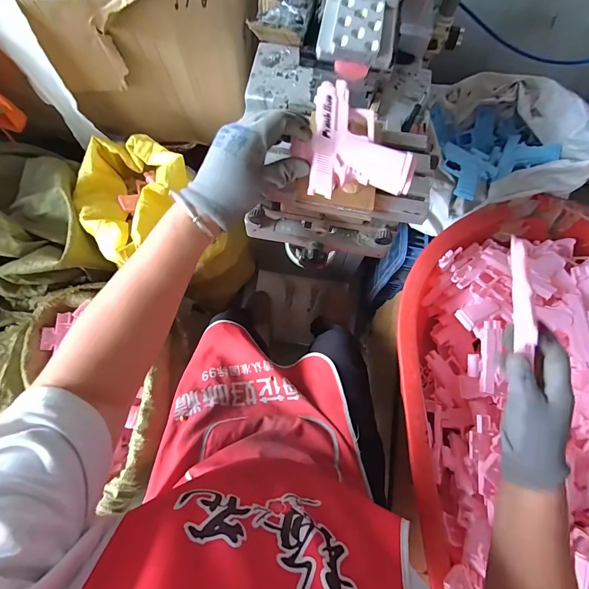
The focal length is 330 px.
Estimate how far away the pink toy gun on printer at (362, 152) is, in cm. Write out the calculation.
Opposite edges: (327, 81), (327, 199)
True size ~ 12.6 cm
Apparent size = 199 - 81 = 118 px
Depth = focal length * true size / apparent size = 330 * 12.6 / 118 = 35.2 cm
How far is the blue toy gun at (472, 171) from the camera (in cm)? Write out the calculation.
Opposite edges: (470, 150), (470, 201)
True size ~ 11.5 cm
Apparent size = 201 - 150 = 51 px
Depth = focal length * true size / apparent size = 330 * 11.5 / 51 = 74.4 cm
